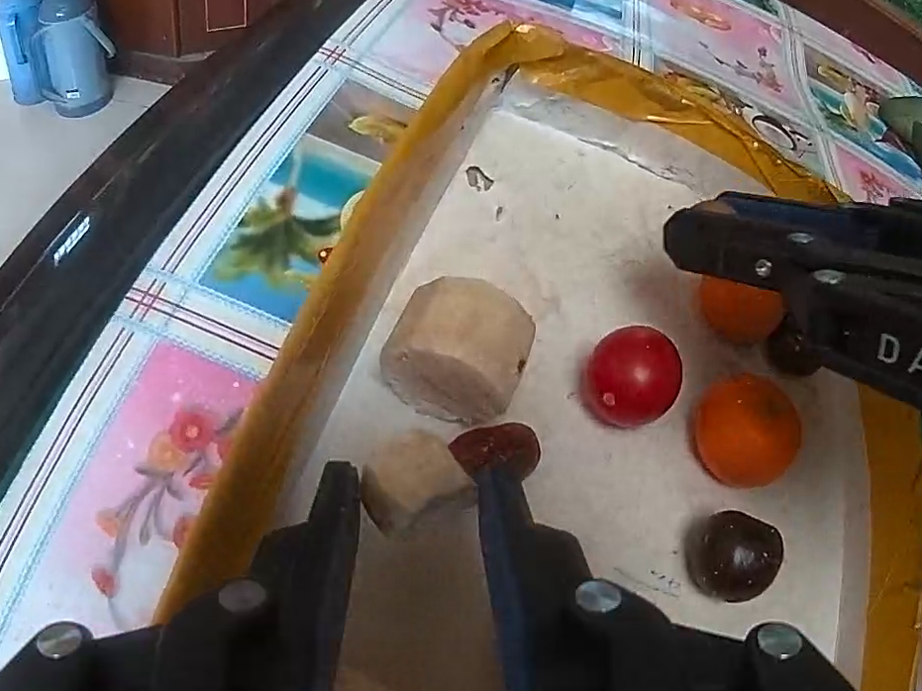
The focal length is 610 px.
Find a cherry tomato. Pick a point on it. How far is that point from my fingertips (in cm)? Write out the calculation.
Where the fingertips would meet: pixel (414, 481), depth ≈ 13.1 cm
Cherry tomato: pixel (631, 384), depth ≈ 16.3 cm
Ahead = object depth - fingertip depth = 16.3 - 13.1 = 3.2 cm
Right of the fingertips ≈ 6.1 cm
Down from the fingertips ≈ -1.8 cm
Total distance = √(ahead² + right² + down²) = √(3.2² + 6.1² + (-1.8)²) = 7.1 cm
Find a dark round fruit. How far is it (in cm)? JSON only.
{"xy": [730, 549], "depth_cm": 14.1}
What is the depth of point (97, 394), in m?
0.157
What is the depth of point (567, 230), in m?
0.222
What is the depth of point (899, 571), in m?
0.132
